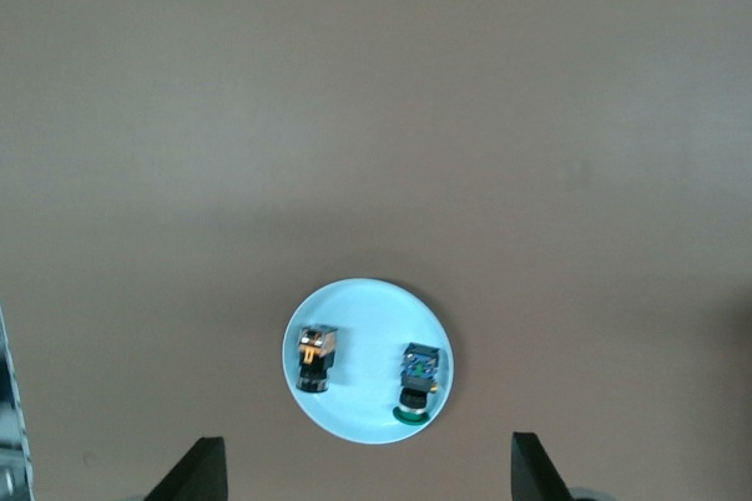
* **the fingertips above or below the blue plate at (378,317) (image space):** below
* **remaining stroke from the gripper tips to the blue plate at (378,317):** 13.3 in
